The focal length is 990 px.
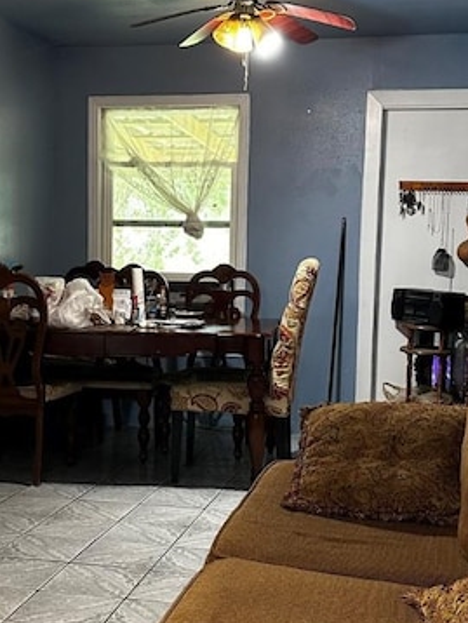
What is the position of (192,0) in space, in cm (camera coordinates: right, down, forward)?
(-23, -165, 532)

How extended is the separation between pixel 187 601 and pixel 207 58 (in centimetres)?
500

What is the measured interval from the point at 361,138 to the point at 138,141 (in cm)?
150

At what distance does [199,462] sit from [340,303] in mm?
1456

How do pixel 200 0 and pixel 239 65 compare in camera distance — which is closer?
pixel 200 0

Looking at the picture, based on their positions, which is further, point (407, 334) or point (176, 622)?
point (407, 334)

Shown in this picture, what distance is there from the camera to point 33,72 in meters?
6.33

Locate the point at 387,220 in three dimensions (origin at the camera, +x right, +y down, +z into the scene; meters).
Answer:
(0.95, -0.57, 6.25)

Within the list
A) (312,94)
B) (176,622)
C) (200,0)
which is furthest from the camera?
(312,94)

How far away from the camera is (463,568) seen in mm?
2168

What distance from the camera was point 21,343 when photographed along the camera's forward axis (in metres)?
4.83

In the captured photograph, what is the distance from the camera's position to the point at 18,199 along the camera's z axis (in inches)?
242

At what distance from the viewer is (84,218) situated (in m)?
6.69

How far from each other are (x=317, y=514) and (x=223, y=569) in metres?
0.53

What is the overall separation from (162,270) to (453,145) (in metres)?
2.03

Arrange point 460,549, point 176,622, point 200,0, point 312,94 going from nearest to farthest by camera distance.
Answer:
point 176,622 < point 460,549 < point 200,0 < point 312,94

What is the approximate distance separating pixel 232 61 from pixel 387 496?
436 centimetres

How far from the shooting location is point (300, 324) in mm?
4776

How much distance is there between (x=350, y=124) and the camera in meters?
6.25

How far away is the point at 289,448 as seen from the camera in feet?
18.5

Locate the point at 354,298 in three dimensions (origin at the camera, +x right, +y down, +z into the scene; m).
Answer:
(0.76, -0.08, 6.34)

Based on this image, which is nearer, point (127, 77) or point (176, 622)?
point (176, 622)

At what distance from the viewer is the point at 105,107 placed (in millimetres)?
6635
